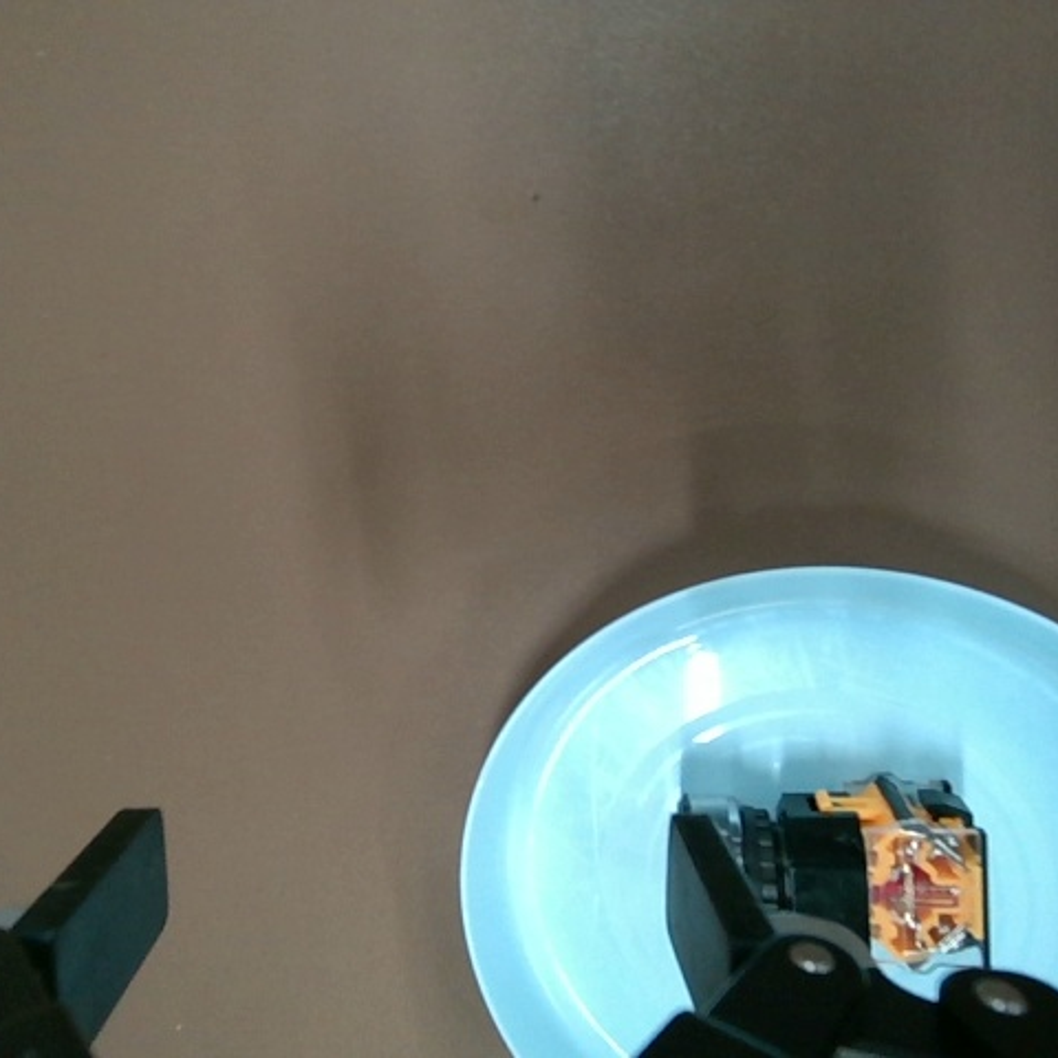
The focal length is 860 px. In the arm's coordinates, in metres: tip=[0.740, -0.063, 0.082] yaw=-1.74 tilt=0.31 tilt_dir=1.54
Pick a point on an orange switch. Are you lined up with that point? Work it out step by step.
Orange switch: pixel (858, 862)
Spot straight below the gripper: (504, 744)
Gap right in the picture ≈ 0.085 m
Gap up in the picture ≈ -0.018 m
Picture right, in the arm's axes = (cos(yaw), sin(yaw)) = (cos(-1.74), sin(-1.74)) = (-0.168, -0.986)
Picture up, in the arm's axes = (-sin(yaw), cos(yaw)) = (0.986, -0.168)
Move = gap right * picture right + gap up * picture up = 0.085 * (-0.168, -0.986) + (-0.018) * (0.986, -0.168) = (-0.032, -0.081) m
New position = tip + move = (0.740, -0.063) + (-0.032, -0.081) = (0.708, -0.144) m
Length of the move = sqrt((-0.032)^2 + (-0.081)^2) = 0.087 m
Lined up (within 0.02 m)? 0.087 >= 0.02, so no
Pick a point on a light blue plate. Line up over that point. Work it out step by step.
Light blue plate: pixel (596, 750)
Spot straight below the gripper: (504, 744)
Gap right in the picture ≈ 0.021 m
Gap up in the picture ≈ -0.006 m
Picture right, in the arm's axes = (cos(yaw), sin(yaw)) = (cos(-1.74), sin(-1.74)) = (-0.168, -0.986)
Picture up, in the arm's axes = (-sin(yaw), cos(yaw)) = (0.986, -0.168)
Move = gap right * picture right + gap up * picture up = 0.021 * (-0.168, -0.986) + (-0.006) * (0.986, -0.168) = (-0.009, -0.020) m
New position = tip + move = (0.740, -0.063) + (-0.009, -0.020) = (0.731, -0.083) m
Length of the move = sqrt((-0.009)^2 + (-0.020)^2) = 0.022 m
Lined up before moving (within 0.02 m)? 0.022 >= 0.02, so no
